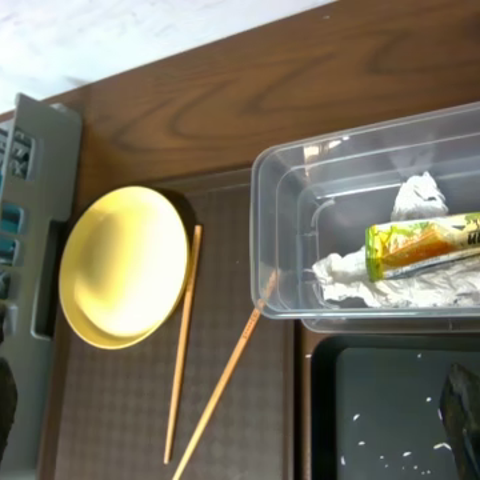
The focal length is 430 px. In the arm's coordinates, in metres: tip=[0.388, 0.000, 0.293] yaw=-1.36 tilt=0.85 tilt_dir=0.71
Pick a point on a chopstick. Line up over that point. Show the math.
Chopstick: pixel (198, 228)
Spot straight below the gripper: (402, 378)
Offset right in the picture: about -0.191 m
Offset up in the picture: about 0.151 m
Picture right, in the arm's axes = (cos(yaw), sin(yaw)) = (cos(-1.36), sin(-1.36)) = (0.209, -0.978)
Picture up, in the arm's axes = (-sin(yaw), cos(yaw)) = (0.978, 0.209)
Move = offset right * picture right + offset up * picture up = -0.191 * (0.209, -0.978) + 0.151 * (0.978, 0.209) = (0.108, 0.218) m
New position = tip + move = (0.388, 0.000) + (0.108, 0.218) = (0.496, 0.218) m
Distance to move = sqrt(0.108^2 + 0.218^2) = 0.243 m
Lined up before moving (within 0.02 m)? 0.243 >= 0.02, so no
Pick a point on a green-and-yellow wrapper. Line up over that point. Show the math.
Green-and-yellow wrapper: pixel (411, 246)
Spot straight below the gripper: (402, 378)
Offset right in the picture: about 0.021 m
Offset up in the picture: about 0.098 m
Picture right, in the arm's axes = (cos(yaw), sin(yaw)) = (cos(-1.36), sin(-1.36)) = (0.209, -0.978)
Picture up, in the arm's axes = (-sin(yaw), cos(yaw)) = (0.978, 0.209)
Move = offset right * picture right + offset up * picture up = 0.021 * (0.209, -0.978) + 0.098 * (0.978, 0.209) = (0.100, 0.000) m
New position = tip + move = (0.388, 0.000) + (0.100, 0.000) = (0.488, 0.000) m
Distance to move = sqrt(0.100^2 + 0.000^2) = 0.100 m
Lined up before moving (within 0.02 m)? 0.100 >= 0.02, so no
